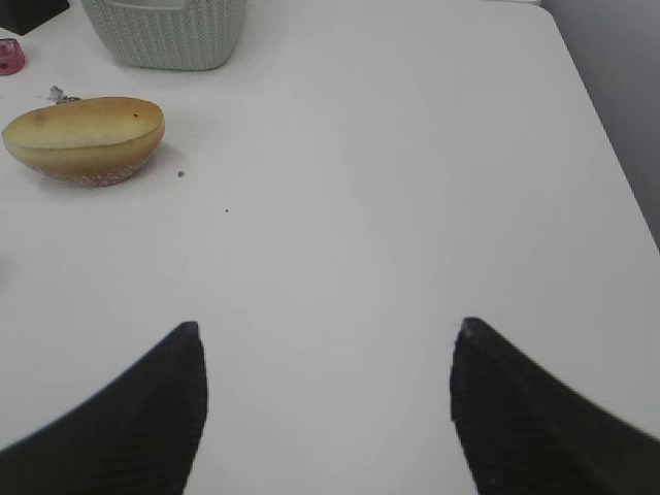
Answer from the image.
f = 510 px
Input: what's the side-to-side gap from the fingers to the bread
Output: 17.6 centimetres to the left
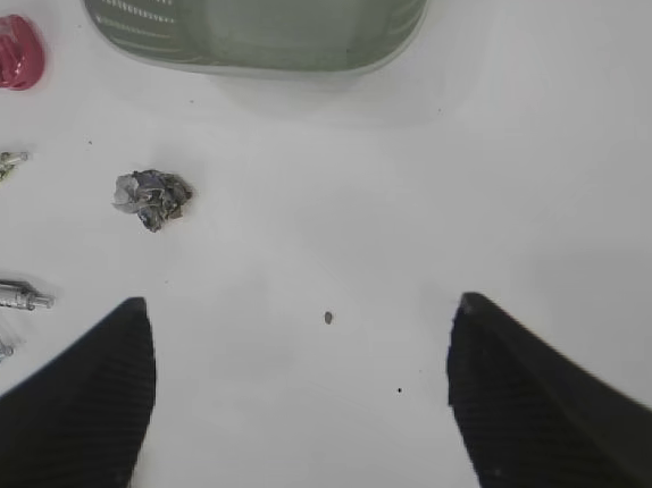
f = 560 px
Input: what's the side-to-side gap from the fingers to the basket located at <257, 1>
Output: 1.8 centimetres to the left
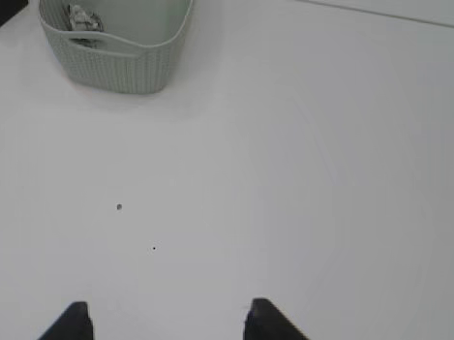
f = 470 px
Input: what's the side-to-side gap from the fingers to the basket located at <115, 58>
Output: 4.4 centimetres to the left
